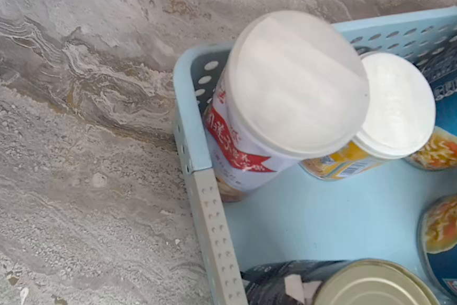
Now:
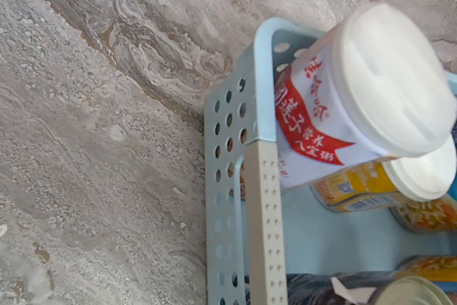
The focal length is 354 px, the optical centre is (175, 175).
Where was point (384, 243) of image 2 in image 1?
[396, 195]
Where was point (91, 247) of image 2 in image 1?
[100, 285]
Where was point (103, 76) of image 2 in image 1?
[76, 134]
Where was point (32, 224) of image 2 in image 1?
[47, 280]
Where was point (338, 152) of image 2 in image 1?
[264, 164]
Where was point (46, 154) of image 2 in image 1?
[44, 219]
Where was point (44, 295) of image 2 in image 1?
out of view
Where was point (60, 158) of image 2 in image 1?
[56, 219]
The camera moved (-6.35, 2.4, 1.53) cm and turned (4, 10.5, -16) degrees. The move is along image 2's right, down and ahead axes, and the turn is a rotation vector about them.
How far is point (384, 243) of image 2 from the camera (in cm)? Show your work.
Same point in image 1: (396, 195)
Lens distortion: small
Corrected for the turn = (396, 195) rotated by (-4, -10.5, 16) degrees = (301, 264)
Disparity in x = 301 - 384 = -83 px
Pixels from centre = 301 - 175 = 126 px
Depth = (focal length * move right - pixels from centre * move ahead) / disparity = (354 * (-6.35) - 126 * 1.53) / (-83) = (-2247.9 - 192.78) / (-83) = -2440.68 / (-83) = 29.4 cm
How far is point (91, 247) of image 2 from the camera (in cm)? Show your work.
Same point in image 1: (100, 285)
Lens distortion: small, but non-square pixels can throw off triangulation
Depth by eye: about 20.4 cm
